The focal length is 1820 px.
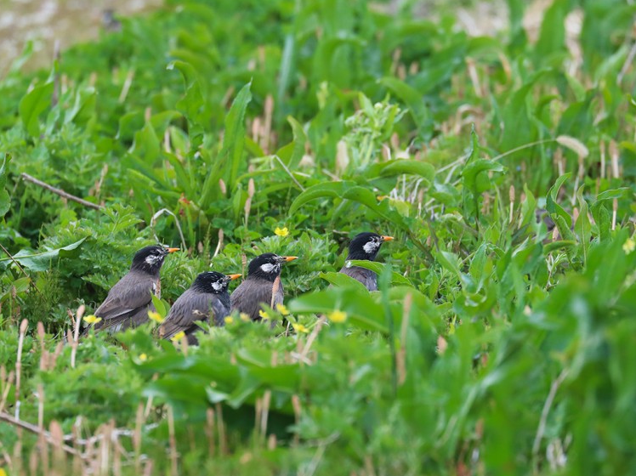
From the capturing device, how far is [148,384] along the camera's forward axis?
26.0ft

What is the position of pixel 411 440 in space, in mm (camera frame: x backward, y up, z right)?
(-6949, -773, 355)

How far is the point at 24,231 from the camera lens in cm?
1417

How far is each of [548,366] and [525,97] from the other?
25.8 feet

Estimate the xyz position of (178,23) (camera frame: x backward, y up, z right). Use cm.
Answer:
(-2242, 264, -172)

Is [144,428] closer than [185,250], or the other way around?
[144,428]

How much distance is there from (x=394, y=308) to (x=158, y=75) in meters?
12.1

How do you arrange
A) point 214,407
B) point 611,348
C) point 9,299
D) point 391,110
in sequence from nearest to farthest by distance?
point 611,348 < point 214,407 < point 9,299 < point 391,110

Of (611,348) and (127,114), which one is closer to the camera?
(611,348)

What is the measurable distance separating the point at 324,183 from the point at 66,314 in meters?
1.98

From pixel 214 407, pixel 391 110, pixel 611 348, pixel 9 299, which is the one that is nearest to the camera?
pixel 611 348

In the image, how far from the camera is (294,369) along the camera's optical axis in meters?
7.59

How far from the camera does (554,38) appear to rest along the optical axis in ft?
65.7

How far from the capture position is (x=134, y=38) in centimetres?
2145

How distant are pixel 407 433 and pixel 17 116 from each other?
11621mm

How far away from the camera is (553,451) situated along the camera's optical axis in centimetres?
729

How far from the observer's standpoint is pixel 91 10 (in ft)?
82.6

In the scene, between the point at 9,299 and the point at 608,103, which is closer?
the point at 9,299

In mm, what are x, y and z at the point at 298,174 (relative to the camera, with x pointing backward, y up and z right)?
(-13844, 481, -152)

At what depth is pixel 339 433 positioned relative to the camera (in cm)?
707

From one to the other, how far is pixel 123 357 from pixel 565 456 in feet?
9.71

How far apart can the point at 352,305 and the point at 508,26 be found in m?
15.4

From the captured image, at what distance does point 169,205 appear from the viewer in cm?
1396
